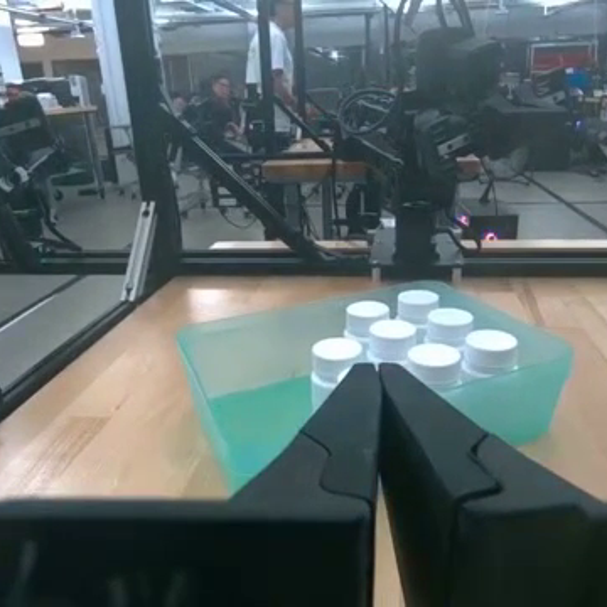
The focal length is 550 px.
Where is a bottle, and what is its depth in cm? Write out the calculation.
Pixel: (488, 344)
Edge pixels: (464, 355), (516, 355)
Size in pixels = 516 - 464 = 52 px
Real size ~ 3.5 cm
Depth = focal length * real size / size in pixels = 550 * 3.5 / 52 = 37.0 cm
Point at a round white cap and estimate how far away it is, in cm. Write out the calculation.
Pixel: (339, 351)
Edge pixels: (312, 359), (359, 359)
Size in pixels = 359 - 312 = 47 px
Real size ~ 3.3 cm
Depth = focal length * real size / size in pixels = 550 * 3.3 / 47 = 38.6 cm
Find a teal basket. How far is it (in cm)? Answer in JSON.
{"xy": [245, 353], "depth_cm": 47.5}
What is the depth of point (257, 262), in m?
0.79
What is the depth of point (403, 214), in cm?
73.8
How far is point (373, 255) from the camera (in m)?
0.77
